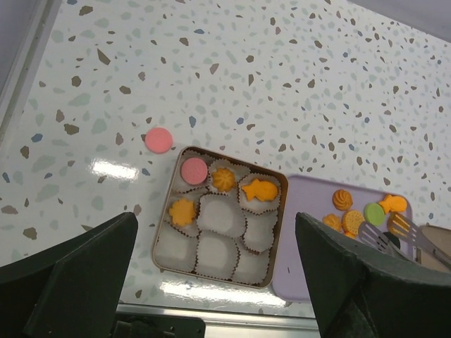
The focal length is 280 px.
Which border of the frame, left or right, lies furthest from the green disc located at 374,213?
Left.
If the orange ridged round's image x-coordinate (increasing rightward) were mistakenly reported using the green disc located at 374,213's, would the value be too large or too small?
Too large.
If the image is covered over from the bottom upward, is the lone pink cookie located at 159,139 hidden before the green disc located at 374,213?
No.
